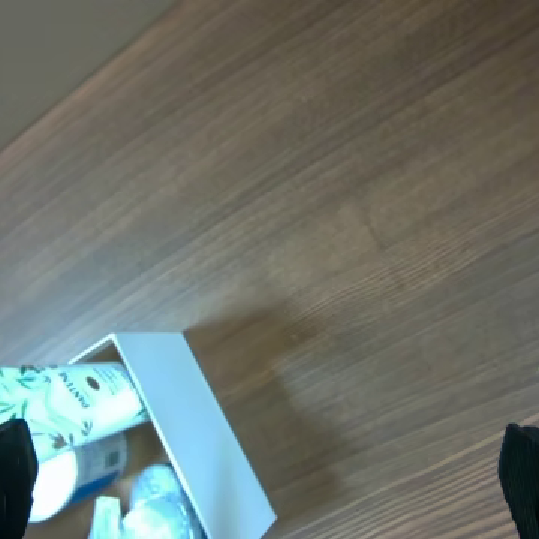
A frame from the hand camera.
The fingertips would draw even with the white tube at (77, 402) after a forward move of 17cm.
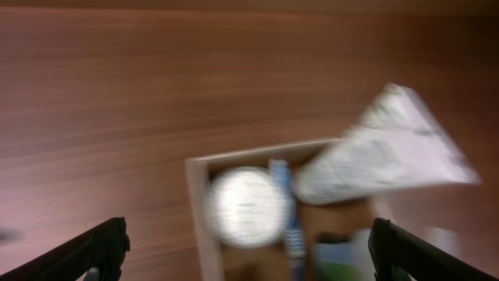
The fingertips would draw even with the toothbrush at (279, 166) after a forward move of 19cm.
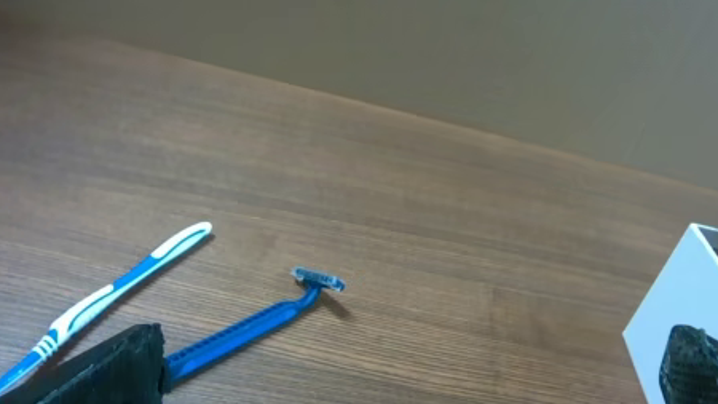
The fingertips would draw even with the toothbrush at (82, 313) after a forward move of 14cm.
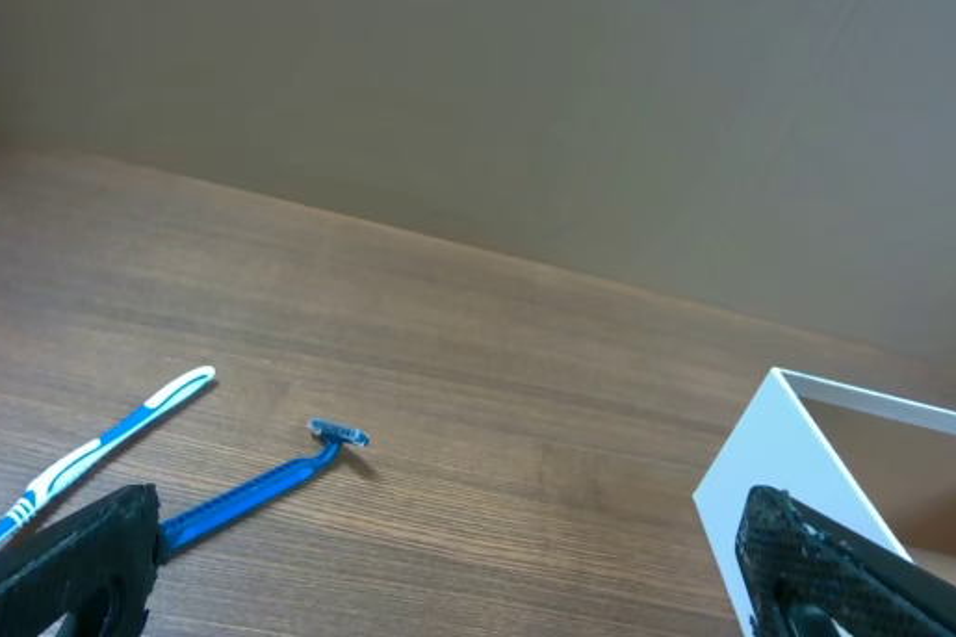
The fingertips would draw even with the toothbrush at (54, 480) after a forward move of 14cm.
